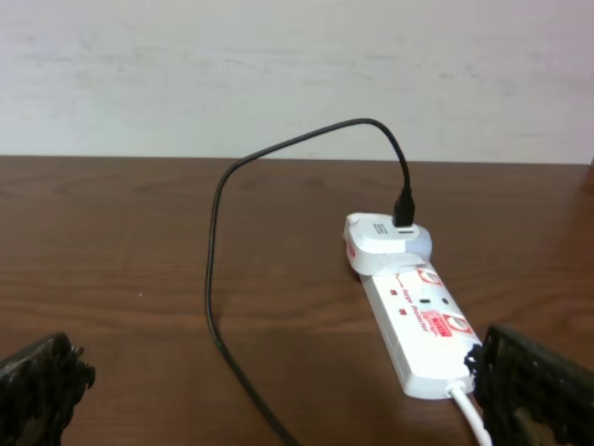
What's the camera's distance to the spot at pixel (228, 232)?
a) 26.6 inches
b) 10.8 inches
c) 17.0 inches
c
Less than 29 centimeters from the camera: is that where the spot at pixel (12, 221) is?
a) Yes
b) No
b
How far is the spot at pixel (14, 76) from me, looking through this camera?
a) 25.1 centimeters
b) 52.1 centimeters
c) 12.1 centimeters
b
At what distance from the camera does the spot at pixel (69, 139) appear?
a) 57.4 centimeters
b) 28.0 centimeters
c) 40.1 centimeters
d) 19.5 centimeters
a
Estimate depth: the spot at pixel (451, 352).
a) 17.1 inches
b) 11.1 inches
b
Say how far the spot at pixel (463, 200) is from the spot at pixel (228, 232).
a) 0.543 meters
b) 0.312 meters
b
